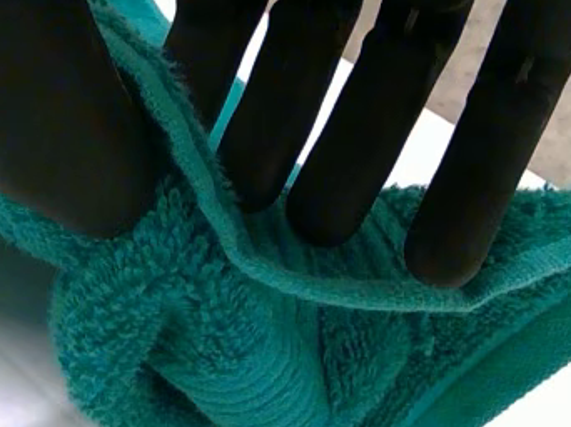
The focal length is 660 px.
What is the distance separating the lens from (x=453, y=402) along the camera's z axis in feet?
0.595

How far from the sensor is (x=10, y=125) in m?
0.071

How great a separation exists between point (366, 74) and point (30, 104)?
78 mm

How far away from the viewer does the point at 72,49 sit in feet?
0.231

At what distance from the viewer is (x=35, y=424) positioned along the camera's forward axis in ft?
0.538

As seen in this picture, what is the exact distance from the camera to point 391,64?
132mm

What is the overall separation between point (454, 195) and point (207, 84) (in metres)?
0.055

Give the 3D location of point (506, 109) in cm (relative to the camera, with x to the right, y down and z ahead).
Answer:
(3.9, -1.8, 12.0)

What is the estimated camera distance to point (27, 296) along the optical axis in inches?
7.54

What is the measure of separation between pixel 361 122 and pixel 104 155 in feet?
0.208

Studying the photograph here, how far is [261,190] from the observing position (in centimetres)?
13.8

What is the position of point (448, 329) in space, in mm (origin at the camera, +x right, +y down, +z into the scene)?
(42, 30, 172)

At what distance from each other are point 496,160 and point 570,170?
21.34 inches

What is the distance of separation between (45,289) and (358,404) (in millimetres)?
100

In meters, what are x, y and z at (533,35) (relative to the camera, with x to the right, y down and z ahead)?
(0.042, -0.030, 0.117)

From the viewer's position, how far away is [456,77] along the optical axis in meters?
0.645

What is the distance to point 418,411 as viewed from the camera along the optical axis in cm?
18.2

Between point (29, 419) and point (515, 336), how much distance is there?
12.9 cm
